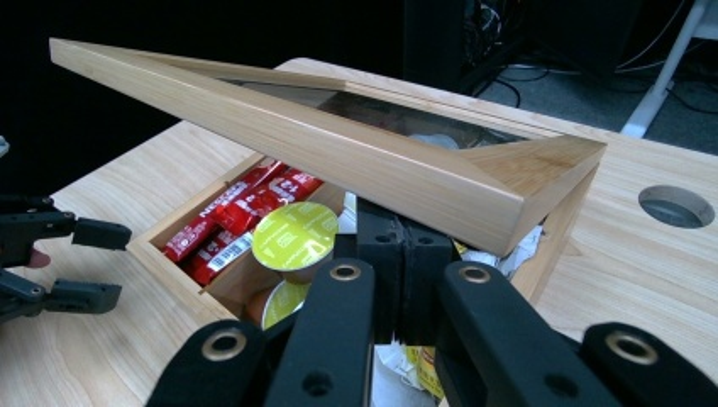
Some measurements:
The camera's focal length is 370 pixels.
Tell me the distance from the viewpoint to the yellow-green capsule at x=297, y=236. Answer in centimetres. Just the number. 21.5
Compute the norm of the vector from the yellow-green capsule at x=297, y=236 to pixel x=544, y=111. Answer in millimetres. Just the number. 1620
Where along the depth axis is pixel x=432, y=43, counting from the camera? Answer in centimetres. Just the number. 153.2
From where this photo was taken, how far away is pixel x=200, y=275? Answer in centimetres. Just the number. 22.1
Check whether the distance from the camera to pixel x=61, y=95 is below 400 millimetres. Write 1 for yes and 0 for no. 0
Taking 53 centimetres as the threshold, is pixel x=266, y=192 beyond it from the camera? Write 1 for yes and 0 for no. 0
